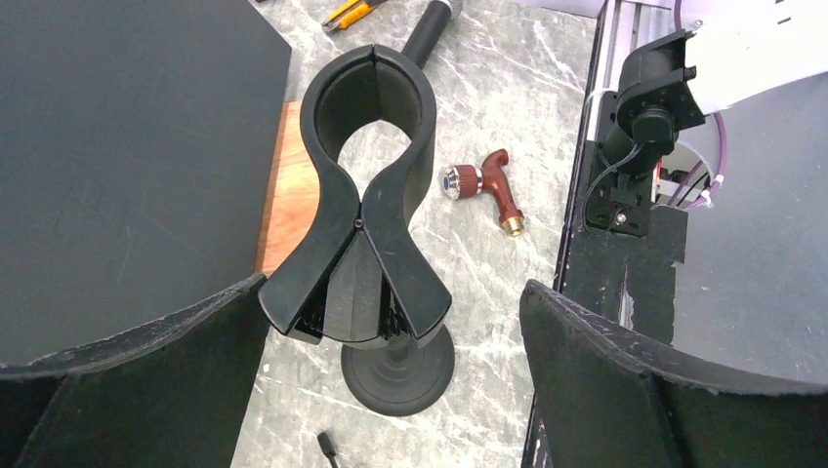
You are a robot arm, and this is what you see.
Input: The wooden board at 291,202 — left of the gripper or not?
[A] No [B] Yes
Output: B
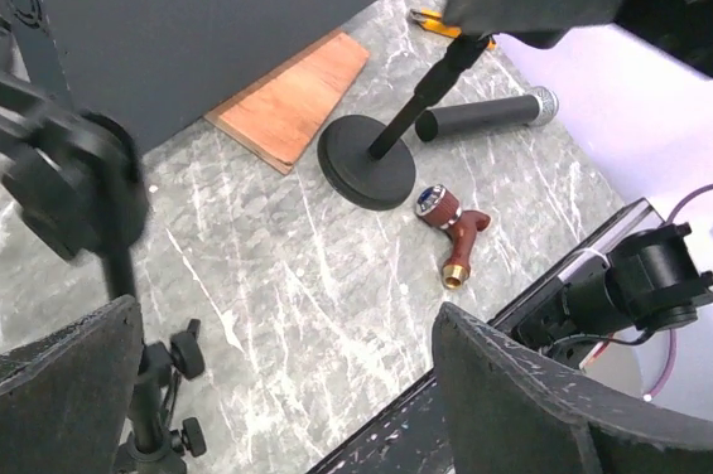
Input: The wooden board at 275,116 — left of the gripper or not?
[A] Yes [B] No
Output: A
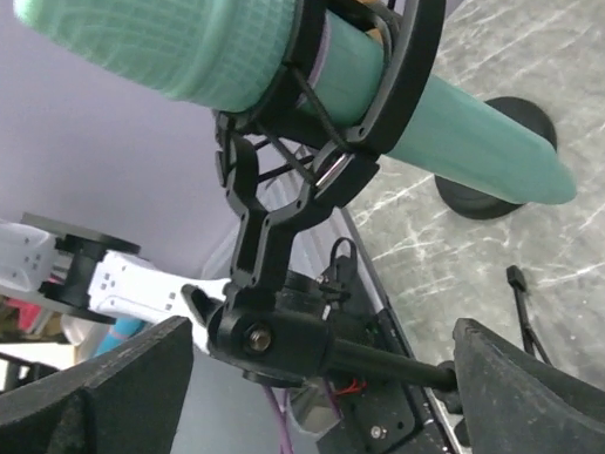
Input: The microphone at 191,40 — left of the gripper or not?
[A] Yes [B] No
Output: A
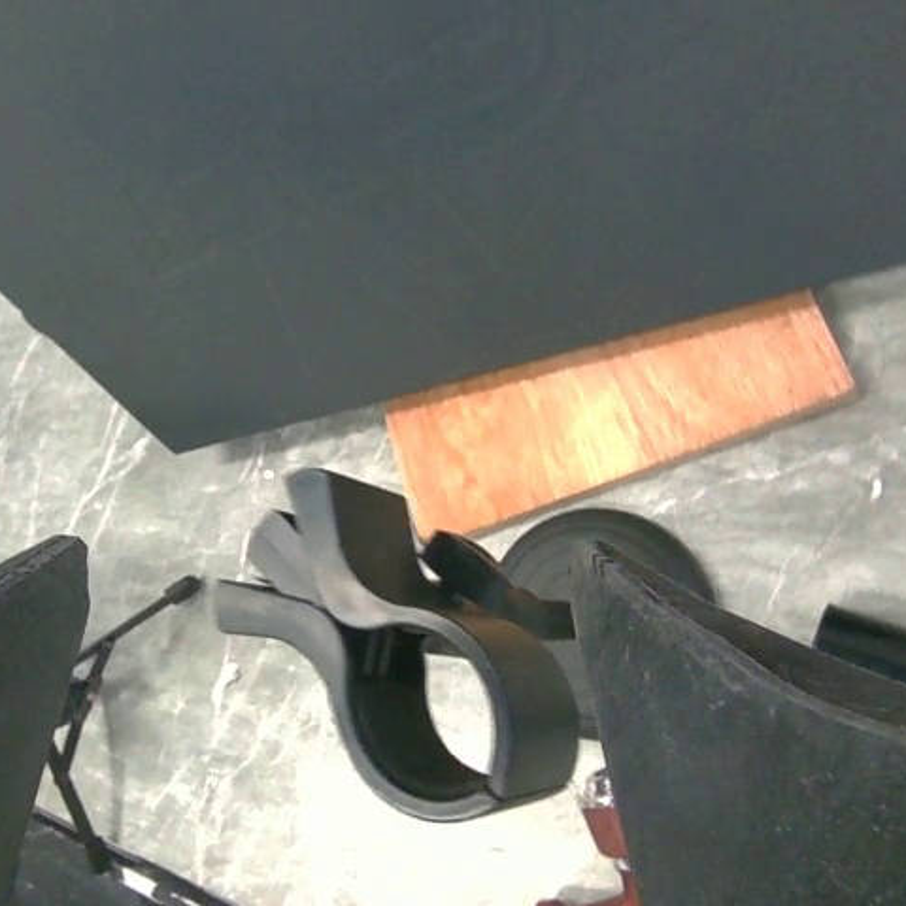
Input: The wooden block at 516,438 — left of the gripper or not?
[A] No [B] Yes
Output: A
